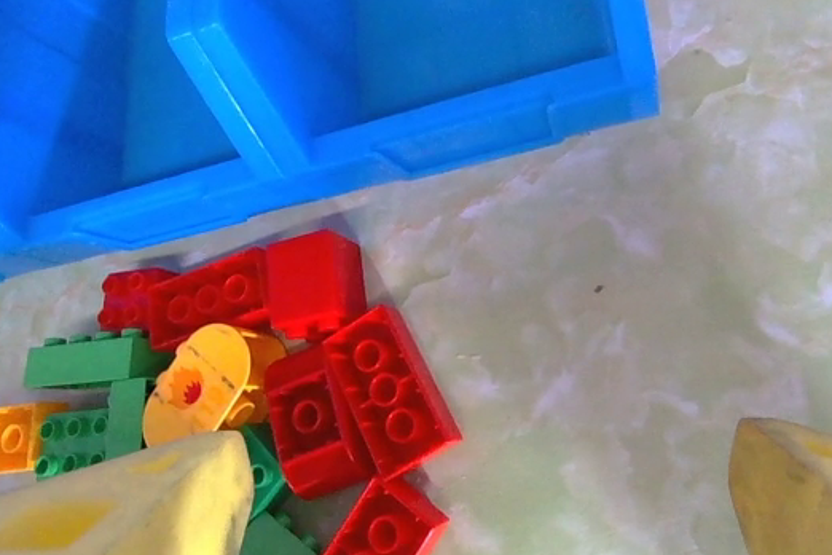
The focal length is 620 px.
| Cam view up-or-down from the gripper's centerline for the smooth blue tray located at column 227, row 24 | up |
| L/R of the orange-yellow brick located at column 11, row 447 w.r.t. gripper | left |
| the small green plastic brick located at column 70, row 434 lateral side relative to the gripper | left |
| left or right from the gripper to the smooth blue tray | left |
